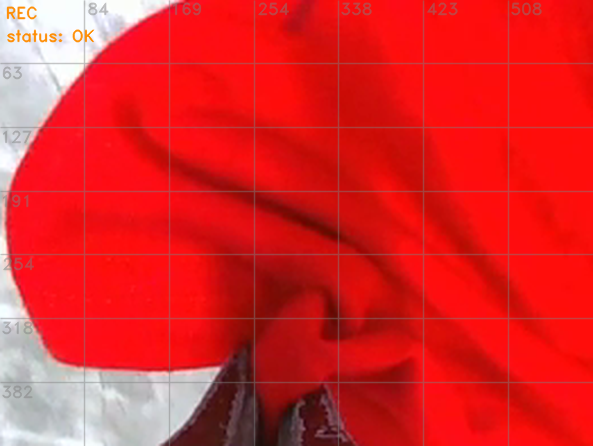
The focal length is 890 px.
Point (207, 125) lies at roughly 14.2 cm from the camera.
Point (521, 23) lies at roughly 13.8 cm from the camera.
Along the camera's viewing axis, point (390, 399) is 15.4 cm out.
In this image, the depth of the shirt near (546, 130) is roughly 14.2 cm.
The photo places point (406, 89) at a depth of 13.8 cm.
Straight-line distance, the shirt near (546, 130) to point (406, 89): 2.4 cm.
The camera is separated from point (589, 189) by 14.5 cm.
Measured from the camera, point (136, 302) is 15.2 cm away.
